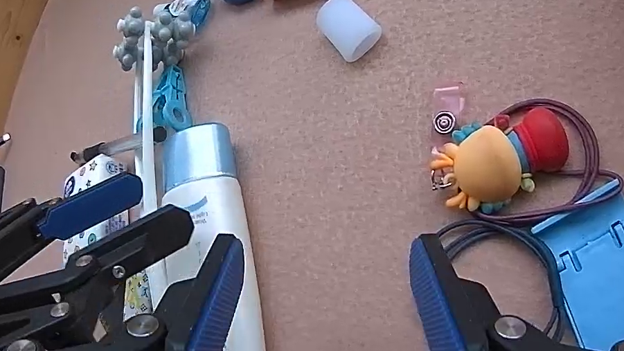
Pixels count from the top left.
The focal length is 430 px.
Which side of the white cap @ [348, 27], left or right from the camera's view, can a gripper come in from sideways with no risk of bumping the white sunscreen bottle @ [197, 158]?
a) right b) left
a) right
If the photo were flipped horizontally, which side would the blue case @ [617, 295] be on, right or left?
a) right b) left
b) left
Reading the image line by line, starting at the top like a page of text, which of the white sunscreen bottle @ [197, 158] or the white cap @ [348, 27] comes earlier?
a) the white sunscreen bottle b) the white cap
b) the white cap
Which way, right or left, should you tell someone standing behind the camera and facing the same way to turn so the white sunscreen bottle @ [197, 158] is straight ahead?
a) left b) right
a) left
